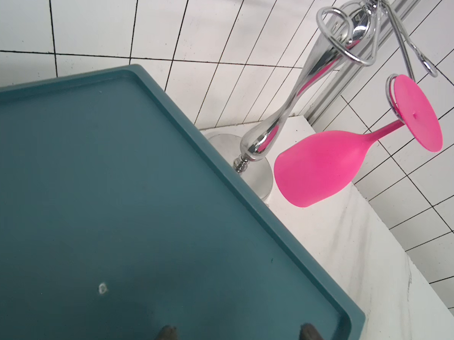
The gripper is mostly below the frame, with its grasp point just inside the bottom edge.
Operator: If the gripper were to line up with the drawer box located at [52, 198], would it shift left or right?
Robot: left
